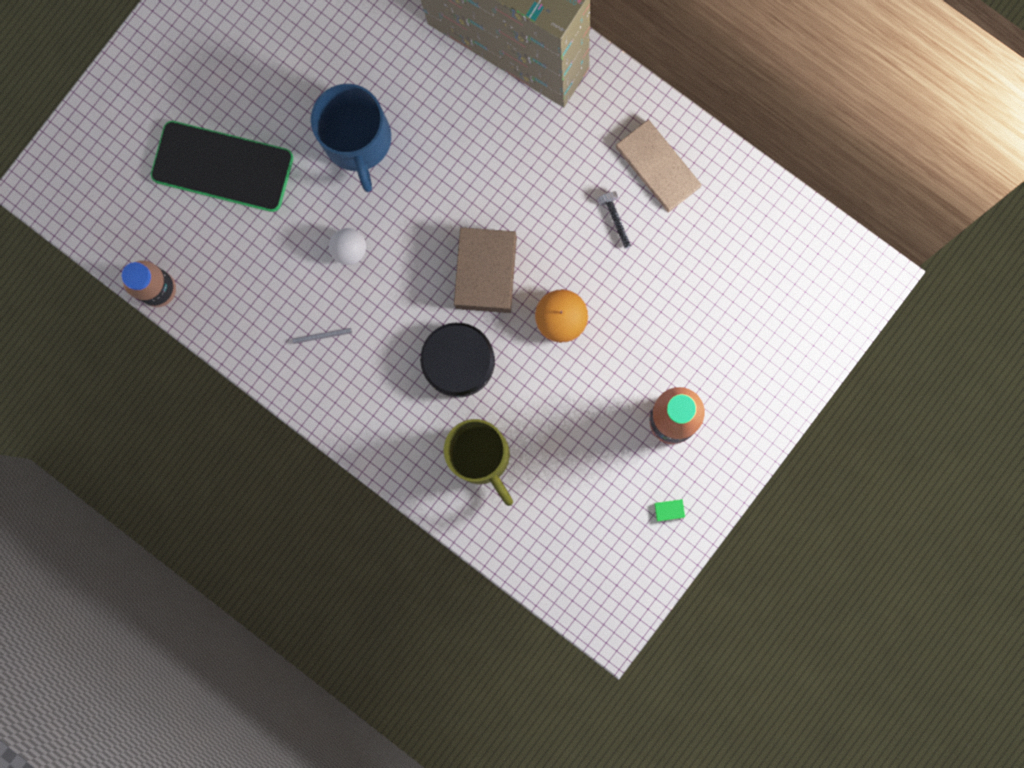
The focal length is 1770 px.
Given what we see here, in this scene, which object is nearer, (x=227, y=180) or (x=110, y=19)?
(x=227, y=180)

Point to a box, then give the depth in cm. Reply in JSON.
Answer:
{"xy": [658, 166], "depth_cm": 205.5}

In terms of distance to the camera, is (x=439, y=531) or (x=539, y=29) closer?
(x=539, y=29)

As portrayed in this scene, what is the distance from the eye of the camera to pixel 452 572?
292.4 centimetres

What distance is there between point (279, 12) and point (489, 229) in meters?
0.373

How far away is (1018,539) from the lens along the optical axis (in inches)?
113.82

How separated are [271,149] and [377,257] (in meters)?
0.179

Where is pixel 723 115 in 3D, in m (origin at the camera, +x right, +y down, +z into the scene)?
(0.284, -0.360, 2.379)

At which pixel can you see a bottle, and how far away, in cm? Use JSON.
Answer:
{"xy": [148, 283], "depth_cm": 199.1}

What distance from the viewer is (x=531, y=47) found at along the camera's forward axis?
6.248 ft

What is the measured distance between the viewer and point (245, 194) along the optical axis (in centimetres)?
208.5

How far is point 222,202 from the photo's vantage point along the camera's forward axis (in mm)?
2093

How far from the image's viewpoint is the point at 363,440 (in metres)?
2.062

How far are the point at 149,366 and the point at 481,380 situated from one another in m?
1.108

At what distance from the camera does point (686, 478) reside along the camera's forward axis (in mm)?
2043

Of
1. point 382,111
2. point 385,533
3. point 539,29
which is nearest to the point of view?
point 539,29

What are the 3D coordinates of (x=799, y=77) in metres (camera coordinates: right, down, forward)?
(0.327, -0.348, 2.015)

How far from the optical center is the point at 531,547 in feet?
6.702

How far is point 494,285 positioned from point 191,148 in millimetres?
400
